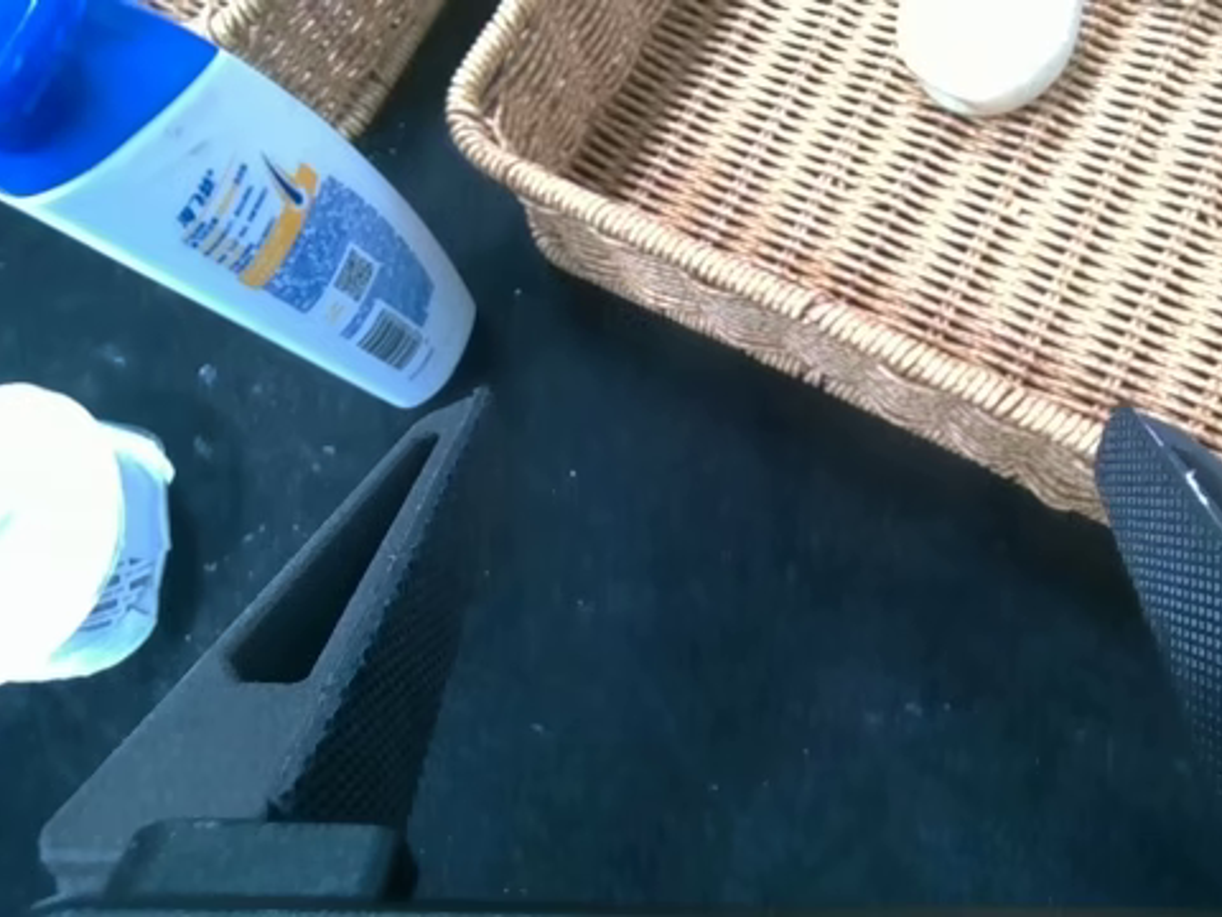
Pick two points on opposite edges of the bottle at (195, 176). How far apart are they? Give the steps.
Real size ≈ 5.4 cm
Edge pixels: (146, 272), (252, 69)
Size in the image = √((252 − 146)² + (272 − 69)²) = 229 px
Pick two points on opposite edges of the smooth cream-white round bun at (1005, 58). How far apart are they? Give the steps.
Real size ≈ 5.3 cm
Edge pixels: (902, 58), (1070, 58)
Size in the image = 1070 − 902 = 168 px
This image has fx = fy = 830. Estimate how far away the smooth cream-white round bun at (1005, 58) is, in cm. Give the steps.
Distance = focal length × real size / size in the image = 830 × 5.3 / 168 = 26.2 cm
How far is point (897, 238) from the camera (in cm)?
28.2
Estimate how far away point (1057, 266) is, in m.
0.273
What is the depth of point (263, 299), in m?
0.218
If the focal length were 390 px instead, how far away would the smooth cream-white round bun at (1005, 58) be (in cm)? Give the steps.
Distance = focal length × real size / size in the image = 390 × 5.3 / 168 = 12.3 cm
